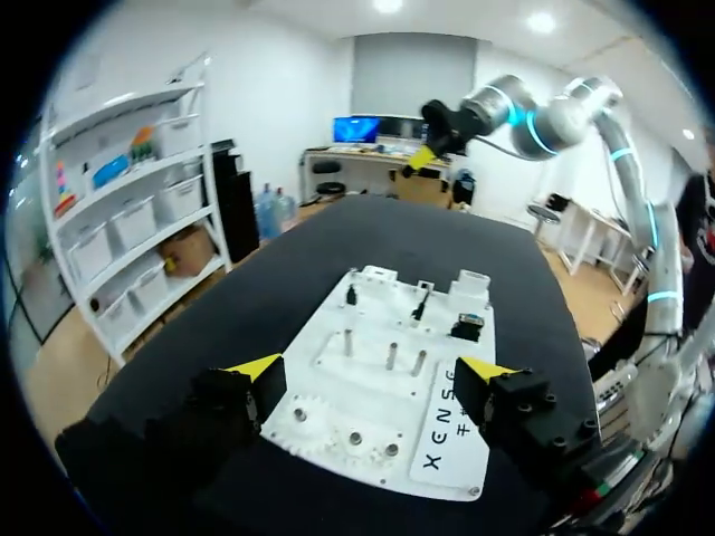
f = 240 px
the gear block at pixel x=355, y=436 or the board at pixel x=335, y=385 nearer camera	The gear block
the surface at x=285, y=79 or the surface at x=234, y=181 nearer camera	The surface at x=234, y=181
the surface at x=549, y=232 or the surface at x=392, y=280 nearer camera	The surface at x=392, y=280
